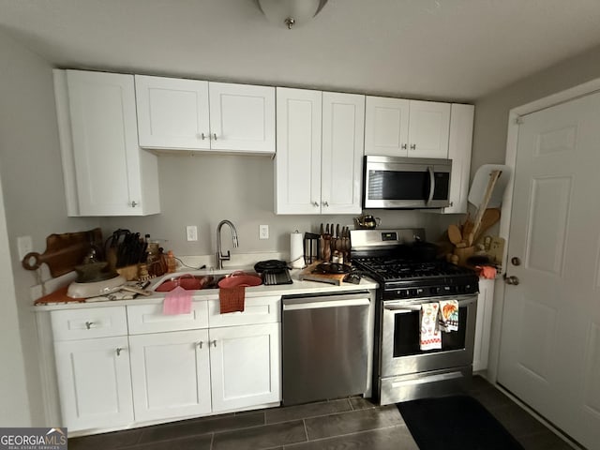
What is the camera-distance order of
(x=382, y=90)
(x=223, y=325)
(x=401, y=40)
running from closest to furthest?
(x=401, y=40)
(x=223, y=325)
(x=382, y=90)

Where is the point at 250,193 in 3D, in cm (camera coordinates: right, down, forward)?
(-45, -28, 223)

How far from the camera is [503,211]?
193cm

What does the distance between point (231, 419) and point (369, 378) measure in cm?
105

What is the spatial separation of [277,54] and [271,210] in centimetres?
120

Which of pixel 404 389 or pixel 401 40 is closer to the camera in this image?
pixel 401 40

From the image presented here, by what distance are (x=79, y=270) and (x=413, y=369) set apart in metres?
2.40

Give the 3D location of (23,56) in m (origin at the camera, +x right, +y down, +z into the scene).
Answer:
(-1.55, -0.95, 1.38)

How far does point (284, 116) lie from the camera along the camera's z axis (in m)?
1.88

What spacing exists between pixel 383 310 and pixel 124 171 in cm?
207

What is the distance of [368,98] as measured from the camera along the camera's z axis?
1994mm

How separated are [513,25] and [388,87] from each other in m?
0.79

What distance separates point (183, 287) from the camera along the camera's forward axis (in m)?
1.88

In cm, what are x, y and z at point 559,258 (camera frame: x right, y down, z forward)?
(170, 22, 161)

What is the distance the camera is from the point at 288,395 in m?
1.74

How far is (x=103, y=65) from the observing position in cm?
160

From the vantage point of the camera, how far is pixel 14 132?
133cm

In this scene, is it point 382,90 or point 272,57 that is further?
point 382,90

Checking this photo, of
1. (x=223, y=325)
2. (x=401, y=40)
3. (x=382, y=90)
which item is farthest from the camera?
(x=382, y=90)

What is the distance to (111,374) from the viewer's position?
5.00ft

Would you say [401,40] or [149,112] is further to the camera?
[149,112]

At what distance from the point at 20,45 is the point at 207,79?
99cm

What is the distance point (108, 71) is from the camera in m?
1.69
